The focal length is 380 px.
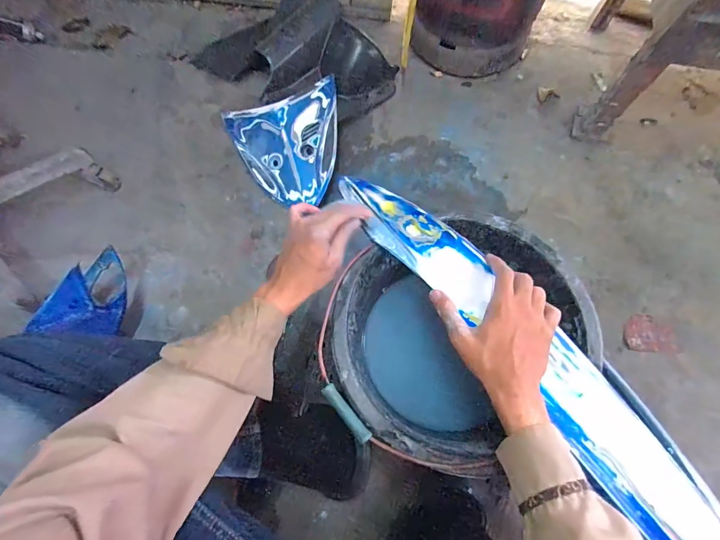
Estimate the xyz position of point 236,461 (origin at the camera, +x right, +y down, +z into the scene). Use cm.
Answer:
(-16.3, 25.2, 49.8)

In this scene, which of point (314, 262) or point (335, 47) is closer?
point (314, 262)

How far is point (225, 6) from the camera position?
112.8 cm

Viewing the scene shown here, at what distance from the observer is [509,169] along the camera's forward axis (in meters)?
0.85

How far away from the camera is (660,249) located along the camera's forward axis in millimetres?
780

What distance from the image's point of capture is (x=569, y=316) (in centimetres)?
49.4

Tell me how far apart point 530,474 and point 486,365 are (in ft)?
0.33

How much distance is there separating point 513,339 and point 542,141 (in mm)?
650

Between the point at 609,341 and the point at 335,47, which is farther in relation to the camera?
the point at 335,47

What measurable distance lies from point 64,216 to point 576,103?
1.17 meters

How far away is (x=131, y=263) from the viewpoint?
75.8 centimetres

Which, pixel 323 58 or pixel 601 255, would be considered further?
pixel 323 58

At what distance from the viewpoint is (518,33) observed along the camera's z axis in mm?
873

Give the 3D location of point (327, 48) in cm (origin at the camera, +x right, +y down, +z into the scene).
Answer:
(-7.9, -52.8, 89.4)

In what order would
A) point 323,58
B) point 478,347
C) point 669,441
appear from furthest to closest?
point 323,58, point 669,441, point 478,347

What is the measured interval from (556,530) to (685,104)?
1058 mm

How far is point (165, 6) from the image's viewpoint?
1.16 m

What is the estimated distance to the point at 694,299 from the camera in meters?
0.76

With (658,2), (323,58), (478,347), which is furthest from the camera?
(323,58)

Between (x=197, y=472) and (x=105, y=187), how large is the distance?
27.70 inches

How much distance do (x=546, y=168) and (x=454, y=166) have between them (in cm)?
20.0

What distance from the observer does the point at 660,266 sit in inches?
30.13

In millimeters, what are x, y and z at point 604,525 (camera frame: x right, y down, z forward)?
(198, 208, 310)
